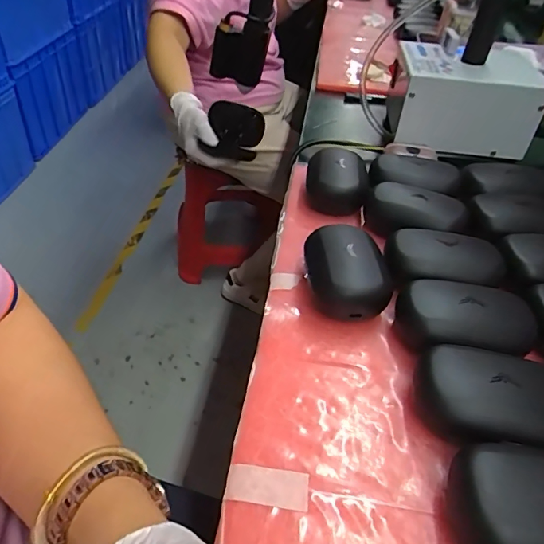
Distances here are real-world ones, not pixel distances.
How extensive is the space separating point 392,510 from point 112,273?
129.9cm

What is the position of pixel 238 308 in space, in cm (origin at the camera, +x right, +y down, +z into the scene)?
(-9.7, 10.6, 128.1)

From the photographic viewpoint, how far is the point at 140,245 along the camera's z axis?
1490 millimetres

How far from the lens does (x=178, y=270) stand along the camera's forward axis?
1.36 meters

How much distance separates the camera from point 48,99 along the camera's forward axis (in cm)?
179.0

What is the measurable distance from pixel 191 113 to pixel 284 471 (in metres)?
0.56

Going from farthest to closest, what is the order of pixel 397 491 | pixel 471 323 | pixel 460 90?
1. pixel 460 90
2. pixel 471 323
3. pixel 397 491

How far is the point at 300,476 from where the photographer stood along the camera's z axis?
238mm

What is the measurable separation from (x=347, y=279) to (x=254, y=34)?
0.40 m

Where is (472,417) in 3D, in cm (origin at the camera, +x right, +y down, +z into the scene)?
(10.9, 7.9, 24.2)

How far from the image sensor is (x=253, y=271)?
4.179 feet

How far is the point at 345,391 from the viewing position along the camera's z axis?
28.0 cm

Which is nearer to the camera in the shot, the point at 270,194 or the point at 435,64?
the point at 435,64

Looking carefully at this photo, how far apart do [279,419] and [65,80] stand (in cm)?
205.6

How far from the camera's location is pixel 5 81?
4.938ft

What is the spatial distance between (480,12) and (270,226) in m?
1.03

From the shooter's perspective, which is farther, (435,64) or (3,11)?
(3,11)

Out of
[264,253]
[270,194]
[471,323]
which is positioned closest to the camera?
[471,323]

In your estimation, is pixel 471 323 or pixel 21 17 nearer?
pixel 471 323

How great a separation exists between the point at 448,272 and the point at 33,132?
180.1cm

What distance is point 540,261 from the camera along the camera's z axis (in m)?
0.34

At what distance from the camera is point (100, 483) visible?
19.7 cm

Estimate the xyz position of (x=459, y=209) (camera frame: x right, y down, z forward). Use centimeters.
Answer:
(16.0, -5.3, 38.5)
